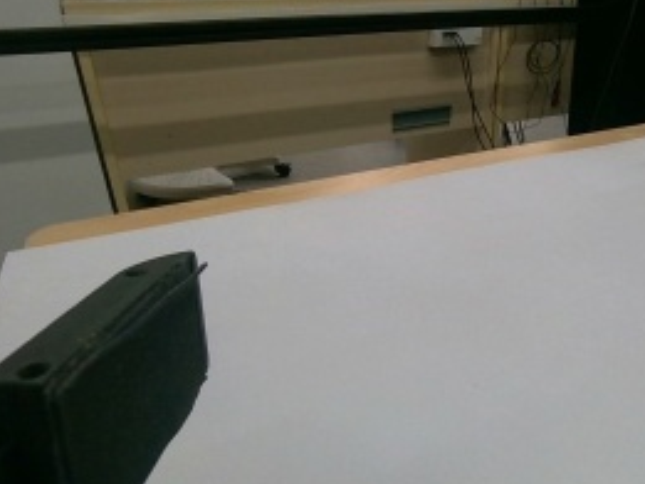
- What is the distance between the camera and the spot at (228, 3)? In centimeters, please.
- Roughly 133.2 cm.
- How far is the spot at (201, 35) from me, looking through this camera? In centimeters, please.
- Roughly 106.3 cm.
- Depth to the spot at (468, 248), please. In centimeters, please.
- Roughly 37.7 cm.
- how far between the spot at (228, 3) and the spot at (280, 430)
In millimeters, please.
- Roughly 1293 mm.
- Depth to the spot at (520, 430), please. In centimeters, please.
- Roughly 22.4 cm.
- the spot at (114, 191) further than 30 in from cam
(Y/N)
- Y.
